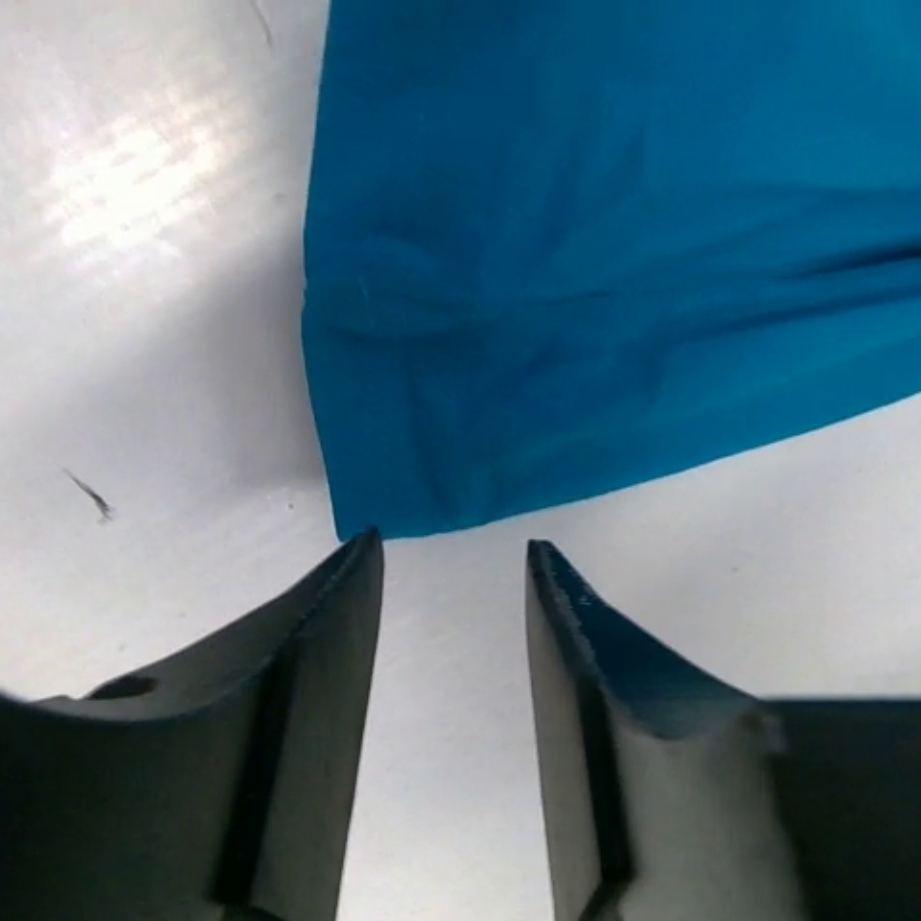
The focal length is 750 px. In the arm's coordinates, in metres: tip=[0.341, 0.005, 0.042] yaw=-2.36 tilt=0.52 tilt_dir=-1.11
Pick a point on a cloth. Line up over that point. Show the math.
Cloth: pixel (632, 240)
Where the gripper would land: (434, 489)
Offset right in the picture ≈ 0.043 m
Offset up in the picture ≈ 0.057 m
Picture right, in the arm's axes = (cos(yaw), sin(yaw)) = (cos(-2.36), sin(-2.36)) = (-0.710, -0.704)
Picture up, in the arm's axes = (-sin(yaw), cos(yaw)) = (0.704, -0.710)
Move = offset right × picture right + offset up × picture up = 0.043 × (-0.710, -0.704) + 0.057 × (0.704, -0.710) = (0.010, -0.071) m
Target = tip + move = (0.341, 0.005) + (0.010, -0.071) = (0.351, -0.066) m
Distance to move = √(0.010² + (-0.071)²) = 0.072 m
Lined up to begin with (within 0.02 m)? 0.072 ≥ 0.02, so no
